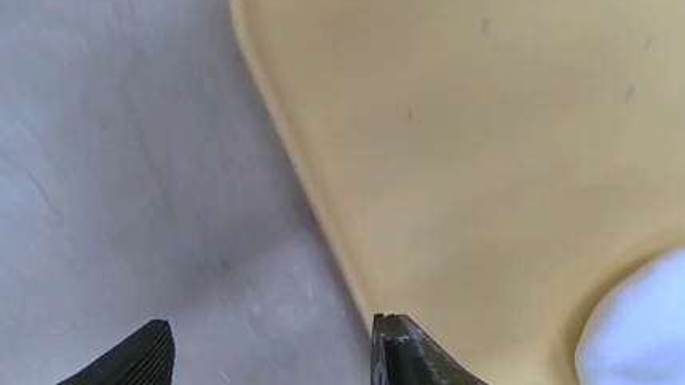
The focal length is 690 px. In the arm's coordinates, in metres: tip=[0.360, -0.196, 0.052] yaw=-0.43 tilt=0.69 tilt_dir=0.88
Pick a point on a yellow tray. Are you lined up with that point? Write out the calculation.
Yellow tray: pixel (609, 34)
Spot straight below the gripper: (254, 273)
Error right in the image ≈ 0.102 m
Error up in the image ≈ 0.067 m
Image right, in the arm's axes = (cos(yaw), sin(yaw)) = (cos(-0.43), sin(-0.43)) = (0.909, -0.417)
Image up, in the arm's axes = (-sin(yaw), cos(yaw)) = (0.417, 0.909)
Move = error right · image right + error up · image up = 0.102 · (0.909, -0.417) + 0.067 · (0.417, 0.909) = (0.121, 0.018) m
Target = tip + move = (0.360, -0.196) + (0.121, 0.018) = (0.481, -0.178) m
Length of the move = √(0.121² + 0.018²) = 0.122 m
Lined up (within 0.02 m)? 0.122 ≥ 0.02, so no
